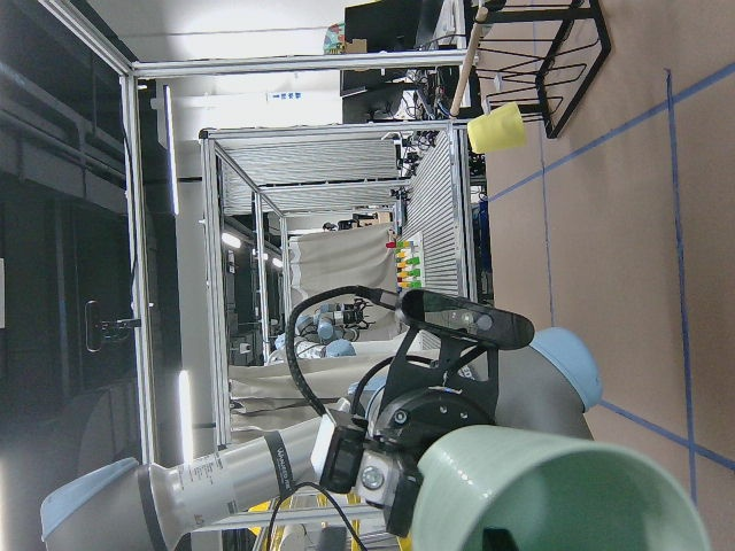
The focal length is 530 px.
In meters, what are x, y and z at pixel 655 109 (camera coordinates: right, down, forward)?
(0.346, -0.199, 0.641)

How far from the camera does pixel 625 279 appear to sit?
73.9 centimetres

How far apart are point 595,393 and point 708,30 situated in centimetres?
40.0

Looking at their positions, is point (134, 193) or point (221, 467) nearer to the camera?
point (221, 467)

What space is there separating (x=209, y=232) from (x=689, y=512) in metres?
1.887

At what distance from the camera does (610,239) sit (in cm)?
77.6

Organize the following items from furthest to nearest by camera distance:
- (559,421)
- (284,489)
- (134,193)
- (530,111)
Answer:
(134,193), (530,111), (284,489), (559,421)

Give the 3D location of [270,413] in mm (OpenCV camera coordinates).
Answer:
(-361, 514, 1948)

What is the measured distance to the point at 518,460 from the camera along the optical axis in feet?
0.712

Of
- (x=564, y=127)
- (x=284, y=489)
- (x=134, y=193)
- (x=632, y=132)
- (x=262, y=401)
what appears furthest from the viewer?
(x=262, y=401)

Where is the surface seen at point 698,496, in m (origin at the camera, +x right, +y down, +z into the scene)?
(0.379, 0.256, 0.607)

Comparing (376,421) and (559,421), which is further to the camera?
(559,421)

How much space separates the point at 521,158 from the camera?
1136 mm

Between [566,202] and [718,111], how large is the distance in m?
0.388

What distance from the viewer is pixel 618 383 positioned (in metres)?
0.778

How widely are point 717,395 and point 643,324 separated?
149 mm

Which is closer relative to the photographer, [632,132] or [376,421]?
[376,421]

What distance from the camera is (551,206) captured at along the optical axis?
98.5cm

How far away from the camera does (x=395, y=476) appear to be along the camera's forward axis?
27.6cm

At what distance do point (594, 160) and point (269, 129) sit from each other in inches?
60.49

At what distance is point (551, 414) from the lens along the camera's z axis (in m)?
0.401

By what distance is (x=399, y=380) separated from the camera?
34.4 centimetres

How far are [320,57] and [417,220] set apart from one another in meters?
1.676
